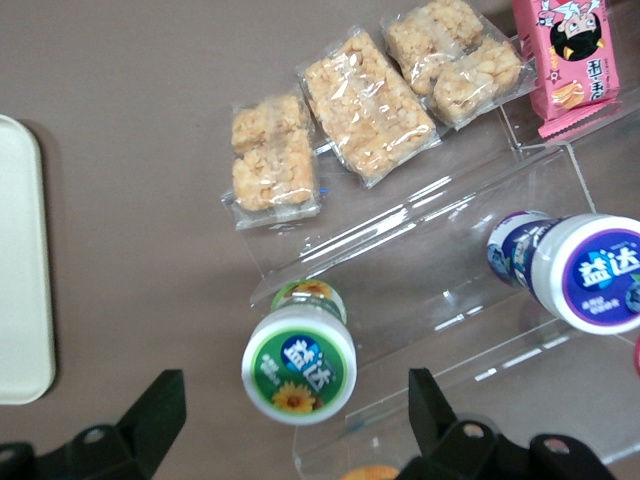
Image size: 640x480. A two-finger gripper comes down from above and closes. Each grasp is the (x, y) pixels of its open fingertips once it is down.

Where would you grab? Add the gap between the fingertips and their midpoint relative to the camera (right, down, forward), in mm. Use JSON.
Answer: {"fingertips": [[235, 333], [373, 363]], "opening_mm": 76, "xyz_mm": [-11, 58, 209]}

